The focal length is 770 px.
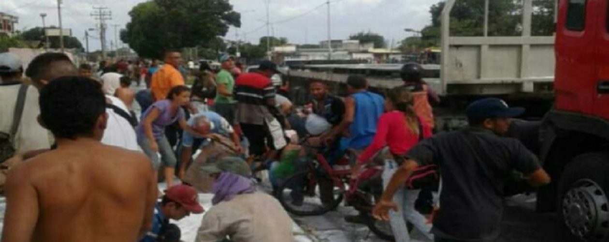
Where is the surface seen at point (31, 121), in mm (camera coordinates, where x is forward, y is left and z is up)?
(4477, 1581, -4)

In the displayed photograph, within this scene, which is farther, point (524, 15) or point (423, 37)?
point (423, 37)

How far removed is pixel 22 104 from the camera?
4445 millimetres

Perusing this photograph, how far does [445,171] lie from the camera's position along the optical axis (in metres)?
4.05

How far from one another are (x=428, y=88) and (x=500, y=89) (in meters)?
0.87

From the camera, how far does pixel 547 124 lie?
21.1 ft

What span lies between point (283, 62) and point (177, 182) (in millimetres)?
21887

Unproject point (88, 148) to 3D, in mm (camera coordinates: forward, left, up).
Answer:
(2455, 687, -88)

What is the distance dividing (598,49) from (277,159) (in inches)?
148

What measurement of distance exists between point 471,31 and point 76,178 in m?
11.9

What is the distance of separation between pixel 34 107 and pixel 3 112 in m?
0.17

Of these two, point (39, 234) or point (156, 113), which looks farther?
point (156, 113)

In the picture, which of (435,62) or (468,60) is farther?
(435,62)

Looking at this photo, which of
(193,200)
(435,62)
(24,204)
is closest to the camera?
(24,204)

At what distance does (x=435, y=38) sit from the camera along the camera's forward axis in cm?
4991

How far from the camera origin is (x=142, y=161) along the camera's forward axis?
2549 millimetres

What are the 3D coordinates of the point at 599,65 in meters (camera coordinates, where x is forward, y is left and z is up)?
(5.57, -2.12, 0.40)

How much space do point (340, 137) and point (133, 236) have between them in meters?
4.63

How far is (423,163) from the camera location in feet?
13.4

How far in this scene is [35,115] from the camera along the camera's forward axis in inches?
177

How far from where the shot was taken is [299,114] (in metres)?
9.93

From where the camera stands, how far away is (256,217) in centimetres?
353

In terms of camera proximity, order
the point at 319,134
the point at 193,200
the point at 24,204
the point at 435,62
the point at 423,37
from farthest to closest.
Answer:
the point at 423,37, the point at 435,62, the point at 319,134, the point at 193,200, the point at 24,204
